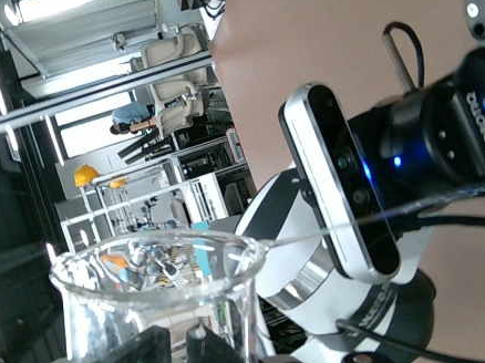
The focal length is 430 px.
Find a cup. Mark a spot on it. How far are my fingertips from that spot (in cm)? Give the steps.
Where the fingertips would meet: pixel (182, 330), depth ≈ 16.4 cm
Cup: pixel (160, 304), depth ≈ 9.2 cm
Ahead = object depth - fingertip depth = 9.2 - 16.4 = -7.2 cm
Right of the fingertips ≈ 0.0 cm
Down from the fingertips ≈ -3.2 cm
Total distance = √(ahead² + right² + down²) = √((-7.2)² + 0.0² + (-3.2)²) = 7.9 cm
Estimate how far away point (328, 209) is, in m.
0.21
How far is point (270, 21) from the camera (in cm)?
79.9
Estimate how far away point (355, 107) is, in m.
0.60
